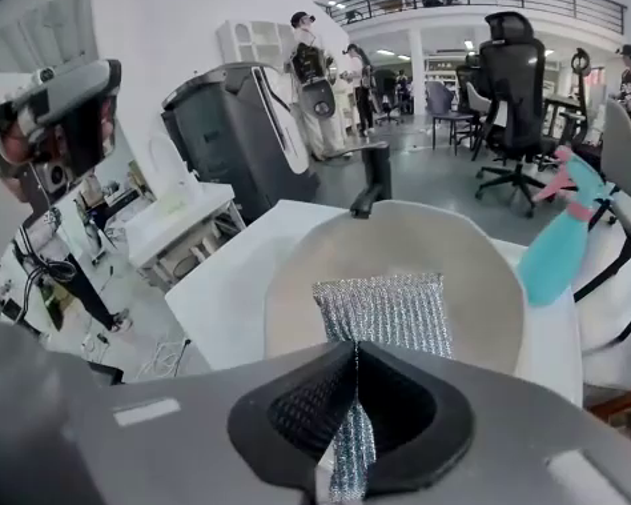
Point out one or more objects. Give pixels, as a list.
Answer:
- scrubber (385,308)

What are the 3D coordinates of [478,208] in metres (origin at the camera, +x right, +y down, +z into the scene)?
(1.088, -0.294, 1.055)

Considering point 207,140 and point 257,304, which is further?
point 207,140

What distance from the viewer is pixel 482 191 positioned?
42.86 inches

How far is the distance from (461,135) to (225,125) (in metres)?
2.794

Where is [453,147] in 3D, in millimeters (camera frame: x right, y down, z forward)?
(1693, -1343, 1955)

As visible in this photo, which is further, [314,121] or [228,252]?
[314,121]

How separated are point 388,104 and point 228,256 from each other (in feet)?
14.564

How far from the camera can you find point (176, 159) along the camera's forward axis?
901 mm

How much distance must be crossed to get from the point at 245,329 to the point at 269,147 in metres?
1.173

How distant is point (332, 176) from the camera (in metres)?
2.018

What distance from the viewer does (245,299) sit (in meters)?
0.374

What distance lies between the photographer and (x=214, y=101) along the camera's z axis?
88.8cm

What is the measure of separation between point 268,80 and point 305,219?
114.9cm

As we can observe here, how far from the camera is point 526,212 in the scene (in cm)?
86.3

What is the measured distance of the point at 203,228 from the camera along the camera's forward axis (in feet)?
2.803

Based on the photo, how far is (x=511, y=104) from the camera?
62.6cm

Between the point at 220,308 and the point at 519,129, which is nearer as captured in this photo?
the point at 220,308
